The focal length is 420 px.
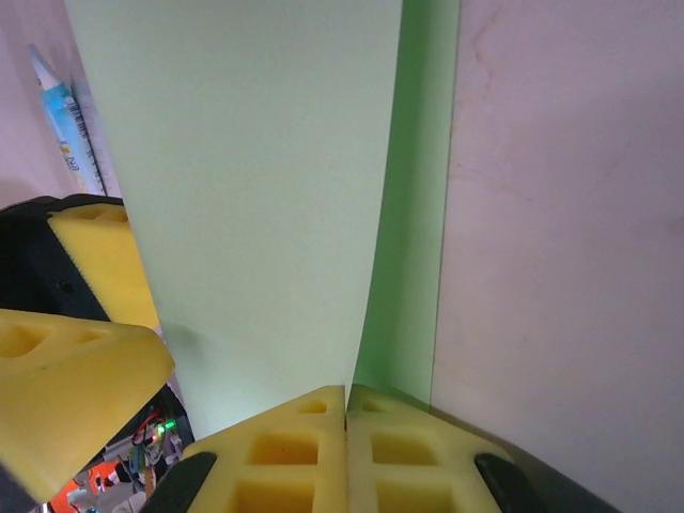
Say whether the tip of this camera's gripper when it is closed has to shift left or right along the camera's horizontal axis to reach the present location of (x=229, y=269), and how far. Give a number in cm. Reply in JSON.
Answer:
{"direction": "left", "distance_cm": 3.1}

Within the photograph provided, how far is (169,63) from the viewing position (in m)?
0.093

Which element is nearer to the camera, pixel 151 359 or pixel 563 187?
pixel 563 187

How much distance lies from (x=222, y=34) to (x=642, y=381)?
0.287 feet

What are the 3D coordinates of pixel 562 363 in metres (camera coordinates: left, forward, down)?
(-0.029, 0.055, 0.014)

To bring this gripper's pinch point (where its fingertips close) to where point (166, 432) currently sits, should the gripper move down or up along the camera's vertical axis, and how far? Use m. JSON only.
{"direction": "down", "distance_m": 0.151}

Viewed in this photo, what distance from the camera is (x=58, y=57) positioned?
0.316 meters

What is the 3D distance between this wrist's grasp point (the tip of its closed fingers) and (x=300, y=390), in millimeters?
23

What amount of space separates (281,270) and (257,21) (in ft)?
0.168

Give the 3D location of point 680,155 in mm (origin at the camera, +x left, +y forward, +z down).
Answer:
(-31, 38, -9)

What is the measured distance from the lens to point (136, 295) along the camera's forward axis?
0.510 feet

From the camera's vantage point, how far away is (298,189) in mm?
85

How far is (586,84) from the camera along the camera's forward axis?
0.043 m

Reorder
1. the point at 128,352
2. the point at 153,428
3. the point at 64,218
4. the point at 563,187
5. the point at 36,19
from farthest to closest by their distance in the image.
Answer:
the point at 153,428 → the point at 36,19 → the point at 64,218 → the point at 128,352 → the point at 563,187

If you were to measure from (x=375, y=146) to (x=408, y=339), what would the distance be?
0.116 ft

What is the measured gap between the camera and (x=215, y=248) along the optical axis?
111mm

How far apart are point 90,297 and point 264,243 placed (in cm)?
10.0

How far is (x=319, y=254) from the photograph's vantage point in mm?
88

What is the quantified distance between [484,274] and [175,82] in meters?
0.079

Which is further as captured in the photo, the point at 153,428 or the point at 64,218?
the point at 153,428

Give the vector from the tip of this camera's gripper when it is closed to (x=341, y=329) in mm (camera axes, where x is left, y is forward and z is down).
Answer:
(1, -3, -18)

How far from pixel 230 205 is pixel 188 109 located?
2.4 centimetres

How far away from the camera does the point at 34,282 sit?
15.7 centimetres

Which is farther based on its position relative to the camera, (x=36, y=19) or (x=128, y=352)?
(x=36, y=19)

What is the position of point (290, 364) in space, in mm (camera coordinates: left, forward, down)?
(13, 112, 29)

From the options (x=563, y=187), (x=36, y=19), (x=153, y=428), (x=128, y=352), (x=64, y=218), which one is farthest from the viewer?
(x=153, y=428)

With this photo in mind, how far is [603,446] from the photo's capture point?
0.177ft
